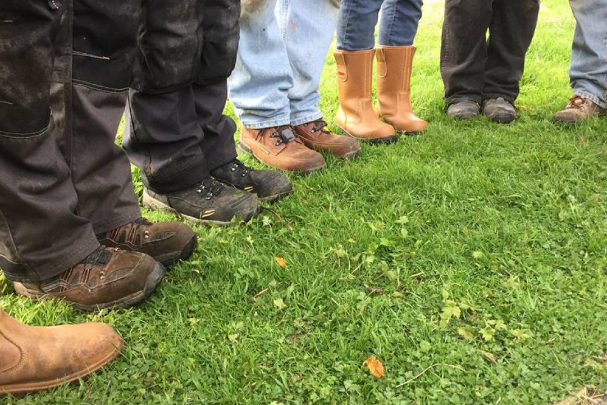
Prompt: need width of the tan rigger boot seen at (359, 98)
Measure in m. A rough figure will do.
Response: 0.1 meters

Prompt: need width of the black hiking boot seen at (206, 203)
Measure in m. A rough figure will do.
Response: 0.1 meters

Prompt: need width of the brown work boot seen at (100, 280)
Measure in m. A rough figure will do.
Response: 0.1 meters

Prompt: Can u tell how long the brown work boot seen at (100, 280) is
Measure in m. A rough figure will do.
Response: 0.3 meters

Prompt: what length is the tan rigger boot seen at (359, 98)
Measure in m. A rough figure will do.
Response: 0.3 meters

